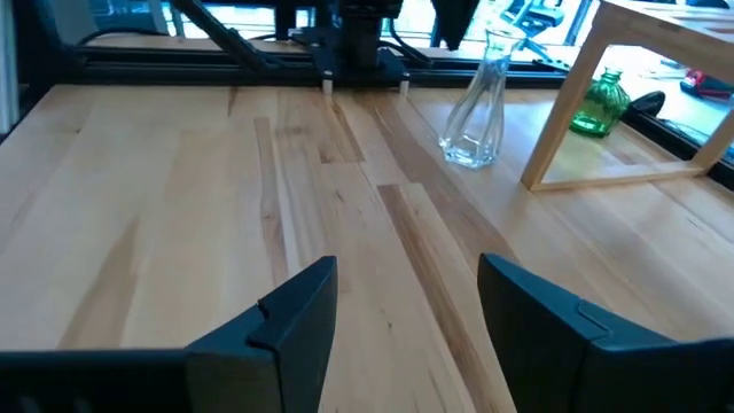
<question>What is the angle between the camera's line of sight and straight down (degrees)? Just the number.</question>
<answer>50</answer>
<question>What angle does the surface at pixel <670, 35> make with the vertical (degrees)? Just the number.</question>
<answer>1</answer>
